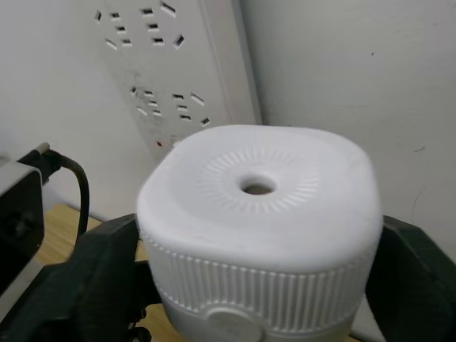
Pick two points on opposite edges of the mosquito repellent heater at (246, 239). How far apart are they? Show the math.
Real size ≈ 5.4 cm
Edge pixels: (137, 217), (371, 264)
Apparent size = √((371 − 137)² + (264 − 217)²) = 239 px
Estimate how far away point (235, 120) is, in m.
0.155
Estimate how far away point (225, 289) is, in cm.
6.6
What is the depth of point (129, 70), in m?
0.173
